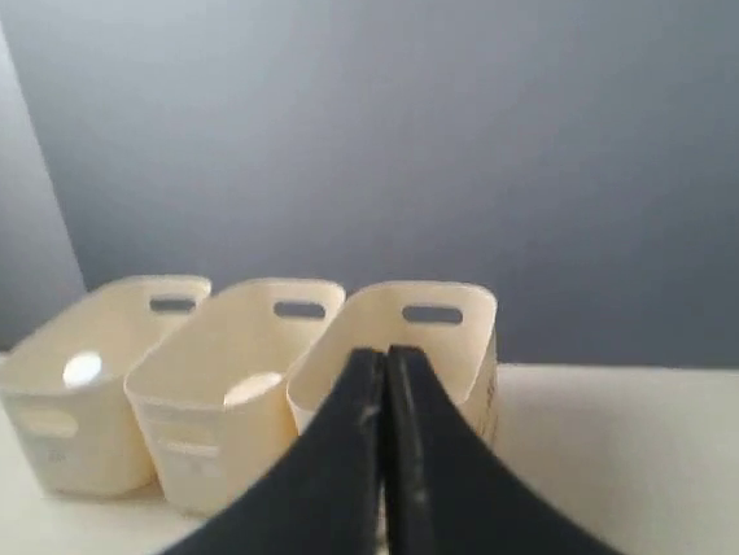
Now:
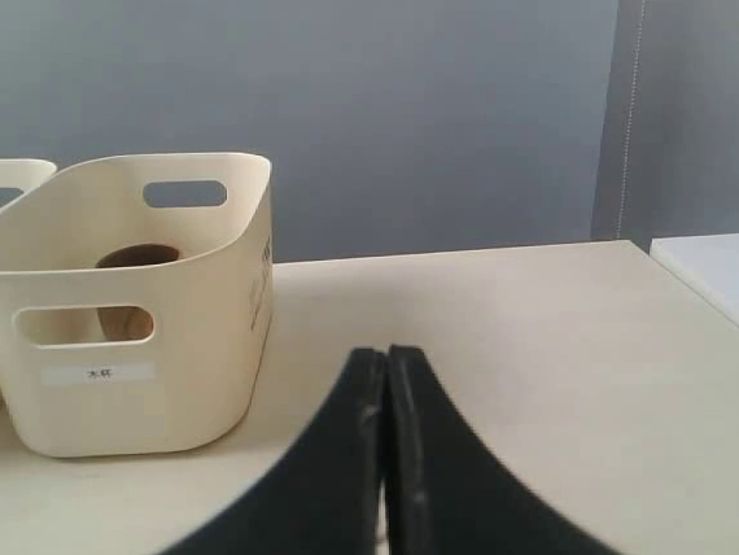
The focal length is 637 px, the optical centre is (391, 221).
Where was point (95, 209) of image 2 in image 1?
[369, 325]
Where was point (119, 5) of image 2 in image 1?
[391, 134]
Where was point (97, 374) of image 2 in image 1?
hidden
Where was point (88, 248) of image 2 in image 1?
hidden
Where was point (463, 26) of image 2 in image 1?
[696, 140]
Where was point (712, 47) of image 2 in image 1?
out of view
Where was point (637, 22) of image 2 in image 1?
out of view
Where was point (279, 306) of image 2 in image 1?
[502, 412]
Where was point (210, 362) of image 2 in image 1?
hidden
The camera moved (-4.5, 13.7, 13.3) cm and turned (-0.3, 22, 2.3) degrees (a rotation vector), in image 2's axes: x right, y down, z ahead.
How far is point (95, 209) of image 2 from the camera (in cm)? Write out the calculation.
Same point in image 1: (369, 325)
Lens distortion: small
With the camera's turn undone = (369, 325) rotated by (0.3, -22, -2.3) degrees = (113, 337)
Parallax in y = 337 - 209 = 128 px
Pixels from centre = 337 - 221 = 116 px
Depth = (focal length × move down - pixels from centre × move ahead) / parallax = (637 × 13.7 - 116 × 13.3) / 128 = (8726.9 - 1542.8) / 128 = 7184.1 / 128 = 56.1 cm
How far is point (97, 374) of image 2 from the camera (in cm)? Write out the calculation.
Same point in image 1: hidden, so can't triangulate
Estimated depth ≈ 39.1 cm
